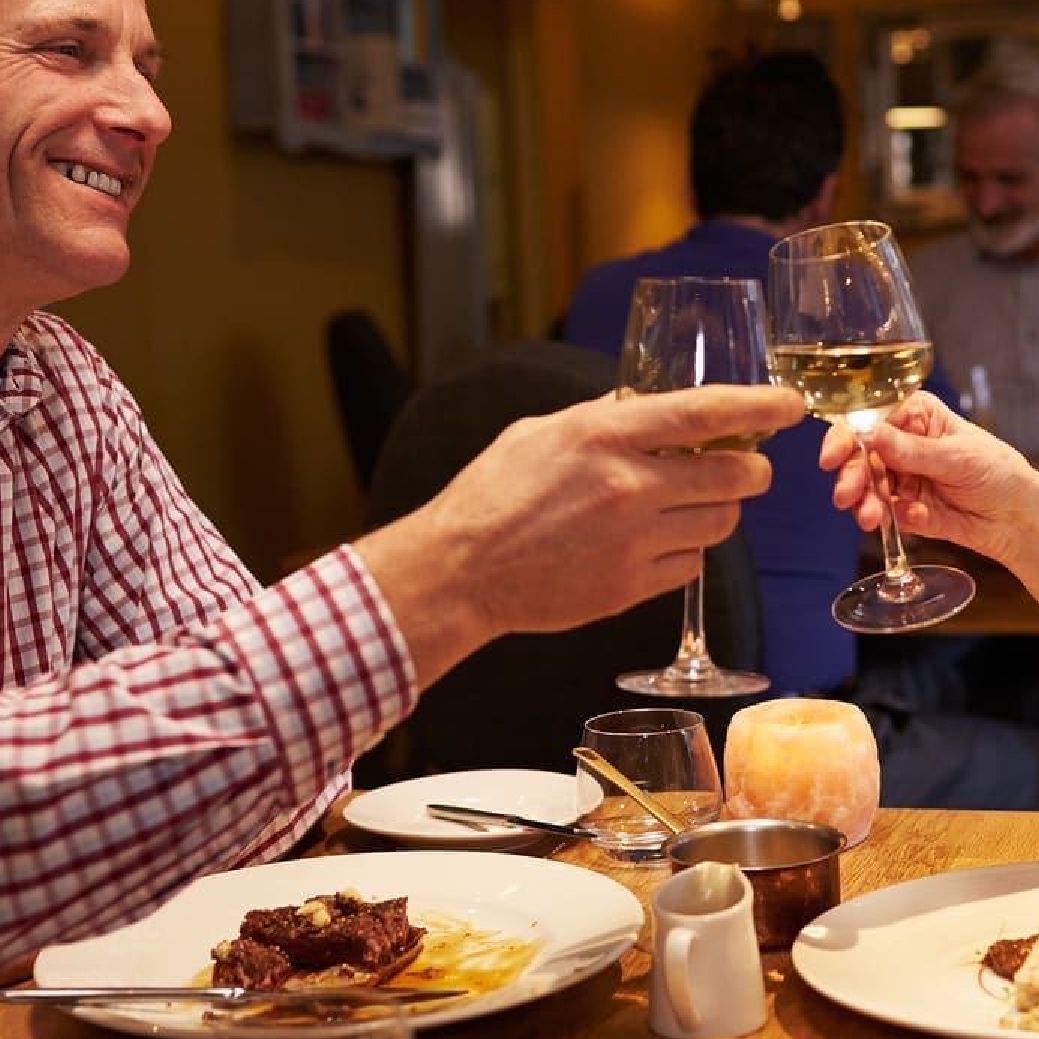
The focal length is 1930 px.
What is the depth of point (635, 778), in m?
1.398
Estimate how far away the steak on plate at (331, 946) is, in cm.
118.6
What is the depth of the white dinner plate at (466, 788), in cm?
159.3
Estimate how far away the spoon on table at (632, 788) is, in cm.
139.4
